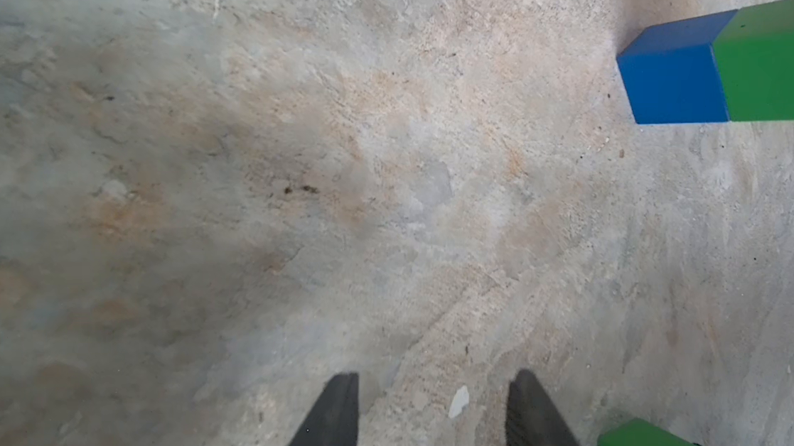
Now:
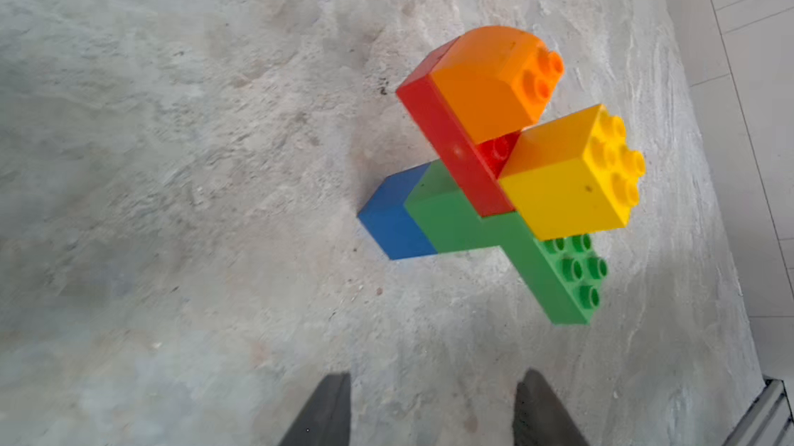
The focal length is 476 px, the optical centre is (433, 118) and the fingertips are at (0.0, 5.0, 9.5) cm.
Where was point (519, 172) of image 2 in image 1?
out of view
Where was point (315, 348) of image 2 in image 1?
[561, 187]
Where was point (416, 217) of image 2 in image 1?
[721, 66]
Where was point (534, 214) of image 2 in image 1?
out of view
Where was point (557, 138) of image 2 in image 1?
out of view
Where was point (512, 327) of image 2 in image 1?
[721, 253]
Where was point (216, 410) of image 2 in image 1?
[470, 211]
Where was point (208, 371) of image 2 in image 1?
[469, 164]
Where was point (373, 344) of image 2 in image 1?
[608, 210]
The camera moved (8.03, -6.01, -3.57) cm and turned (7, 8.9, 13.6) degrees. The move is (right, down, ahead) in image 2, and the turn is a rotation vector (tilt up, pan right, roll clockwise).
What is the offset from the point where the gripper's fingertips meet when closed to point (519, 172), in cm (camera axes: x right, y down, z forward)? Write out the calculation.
In image 1: out of view, so can't triangulate
Depth ≈ 17.8 cm
Right of the camera = (x − centre x) × depth / focal length = (519 − 433) × 17.8 / 476 = 3.2 cm
Down from the camera = (y − centre y) × depth / focal length = (172 − 118) × 17.8 / 476 = 2.0 cm
Offset = (right, down, depth) − fingertips = (3.2, 2.0, 17.8) − (0.0, 5.0, 9.5) = (3.2, -3.0, 8.3) cm
Would the fingertips close on that exact spot? no
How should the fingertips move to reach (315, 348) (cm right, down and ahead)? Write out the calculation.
In image 1: (561, 187)
Lens distortion: small
Corrected for the turn = (561, 187) rotated by (-7, -8.9, -13.6) degrees = (506, 221)
Parallax in x = 506 − 315 = 191 px
Pixels from centre = 506 − 433 = 73 px
Depth = (focal length × move right − pixels from centre × move ahead) / parallax = (476 × 8.03 − 73 × (-3.57)) / 191 = (3822.28 − (-260.61)) / 191 = 4082.89 / 191 = 21.4 cm
Right of the camera ≈ -5.2 cm
Down from the camera ≈ 9.6 cm
Offset = (right, down, depth) − fingertips = (-5.2, 9.6, 21.4) − (0.0, 5.0, 9.5) = (-5.2, 4.6, 11.9) cm
Would the fingertips close on that exact spot? no
